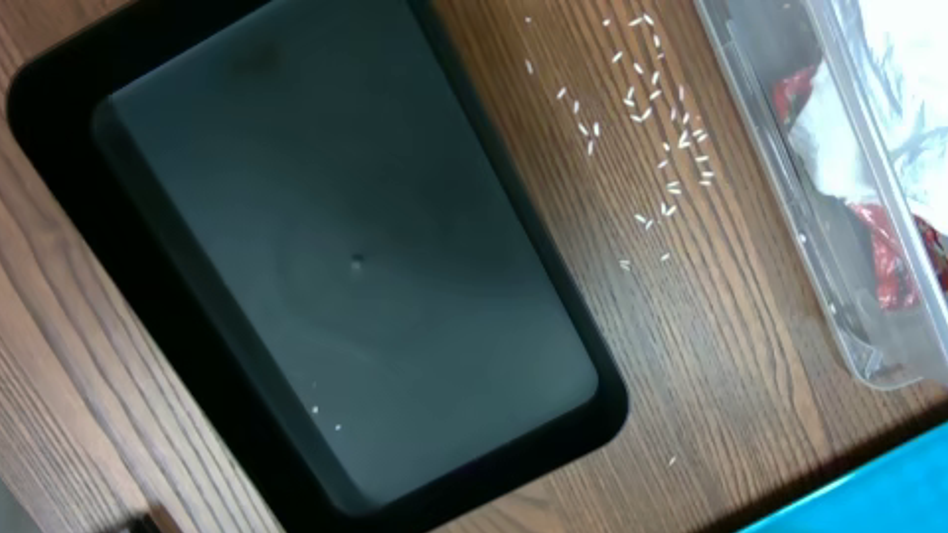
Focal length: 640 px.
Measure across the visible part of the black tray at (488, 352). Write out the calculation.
Physical size ≈ 19.0 cm
Edge pixels: (153, 334), (504, 153)
Size in pixels = √((504 - 153)² + (334 - 153)²) = 395 px
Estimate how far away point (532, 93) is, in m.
0.315
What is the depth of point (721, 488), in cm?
37.1
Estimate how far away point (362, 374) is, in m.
0.343
